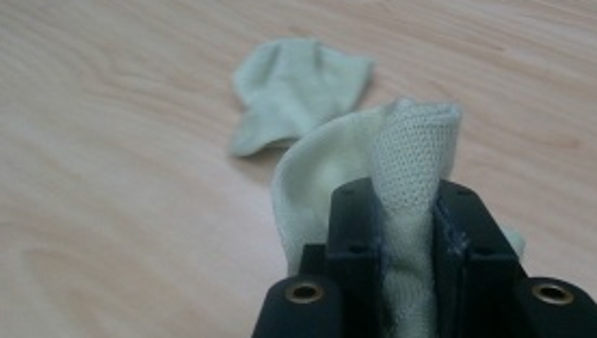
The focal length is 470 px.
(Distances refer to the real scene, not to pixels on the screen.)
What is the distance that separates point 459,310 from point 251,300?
15.9cm

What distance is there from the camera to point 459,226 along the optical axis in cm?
7.9

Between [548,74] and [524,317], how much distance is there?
0.282 meters

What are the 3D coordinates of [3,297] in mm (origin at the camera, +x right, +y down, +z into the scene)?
(-140, 62, 238)

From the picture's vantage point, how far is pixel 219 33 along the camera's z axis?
365mm

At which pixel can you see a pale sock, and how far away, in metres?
(405, 172), 0.094 metres

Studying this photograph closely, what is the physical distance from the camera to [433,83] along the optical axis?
11.94 inches

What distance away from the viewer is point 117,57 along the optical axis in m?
0.359

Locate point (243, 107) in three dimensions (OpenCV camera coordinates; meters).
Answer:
(-0.034, -0.039, 0.308)

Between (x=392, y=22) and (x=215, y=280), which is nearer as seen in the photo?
(x=215, y=280)

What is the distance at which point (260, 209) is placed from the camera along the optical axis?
25.3cm

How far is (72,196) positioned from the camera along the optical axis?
0.903 ft

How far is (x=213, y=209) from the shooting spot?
25.7cm

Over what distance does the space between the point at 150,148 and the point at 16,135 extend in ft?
0.293

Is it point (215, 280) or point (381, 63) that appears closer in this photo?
point (215, 280)

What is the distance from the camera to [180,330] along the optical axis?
214mm

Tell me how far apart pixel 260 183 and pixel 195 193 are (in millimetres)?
36
